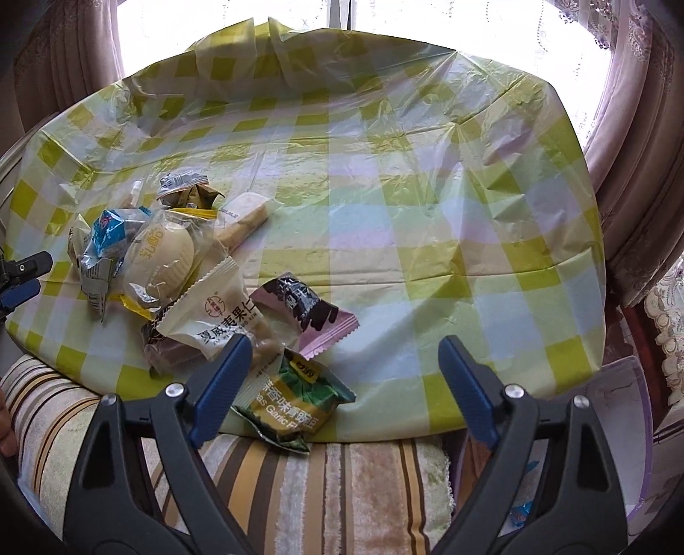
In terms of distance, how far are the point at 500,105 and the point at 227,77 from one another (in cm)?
53.4

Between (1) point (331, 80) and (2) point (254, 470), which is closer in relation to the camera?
(2) point (254, 470)

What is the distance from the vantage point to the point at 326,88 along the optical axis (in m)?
0.459

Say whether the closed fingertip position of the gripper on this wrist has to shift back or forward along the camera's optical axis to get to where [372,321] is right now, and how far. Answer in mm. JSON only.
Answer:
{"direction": "forward", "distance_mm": 50}

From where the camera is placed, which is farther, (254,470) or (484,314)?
(484,314)

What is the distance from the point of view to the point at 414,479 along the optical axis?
105 millimetres

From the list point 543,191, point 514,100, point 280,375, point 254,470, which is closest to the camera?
point 254,470

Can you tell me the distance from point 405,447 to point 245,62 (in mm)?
665

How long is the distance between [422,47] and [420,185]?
0.412m

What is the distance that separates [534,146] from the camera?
232mm

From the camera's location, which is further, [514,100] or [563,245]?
[514,100]

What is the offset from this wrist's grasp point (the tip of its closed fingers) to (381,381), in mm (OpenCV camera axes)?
(21, 35, 23)

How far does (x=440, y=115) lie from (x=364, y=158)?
16.3cm

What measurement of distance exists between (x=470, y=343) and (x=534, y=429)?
12.6 cm

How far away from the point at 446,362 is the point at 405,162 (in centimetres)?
27.1

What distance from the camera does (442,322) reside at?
178 mm

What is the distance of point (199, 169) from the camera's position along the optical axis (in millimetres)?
304

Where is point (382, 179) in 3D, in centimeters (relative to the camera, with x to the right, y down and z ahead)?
(4.1, -9.7, 28.4)

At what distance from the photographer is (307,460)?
10.9cm

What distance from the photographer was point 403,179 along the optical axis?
11.15 inches

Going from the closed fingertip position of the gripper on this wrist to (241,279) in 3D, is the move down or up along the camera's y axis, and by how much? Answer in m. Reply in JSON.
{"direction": "up", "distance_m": 0.028}

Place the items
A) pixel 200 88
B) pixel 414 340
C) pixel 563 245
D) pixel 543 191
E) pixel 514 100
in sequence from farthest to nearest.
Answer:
pixel 200 88
pixel 514 100
pixel 543 191
pixel 563 245
pixel 414 340

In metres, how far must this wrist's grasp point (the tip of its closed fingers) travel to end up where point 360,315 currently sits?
0.053

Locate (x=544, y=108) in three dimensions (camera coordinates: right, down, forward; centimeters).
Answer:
(25.0, -19.9, 21.3)

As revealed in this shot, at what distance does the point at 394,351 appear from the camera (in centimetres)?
16.5

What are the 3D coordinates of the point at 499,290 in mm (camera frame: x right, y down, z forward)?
(131, 21, 196)

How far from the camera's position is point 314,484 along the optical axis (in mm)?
92
